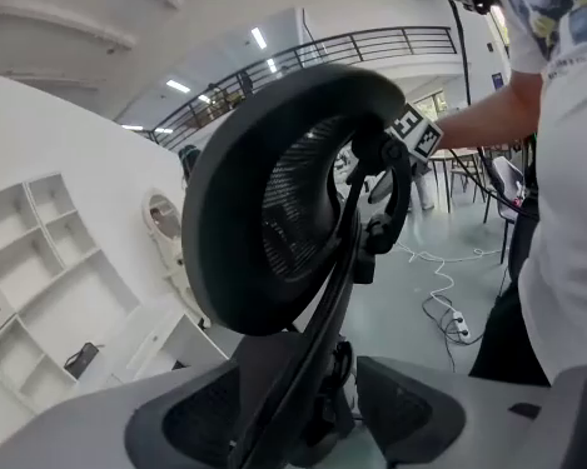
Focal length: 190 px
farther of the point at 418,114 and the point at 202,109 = point at 202,109
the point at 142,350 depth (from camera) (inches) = 27.7
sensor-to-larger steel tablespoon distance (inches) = Not in view
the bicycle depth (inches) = Not visible
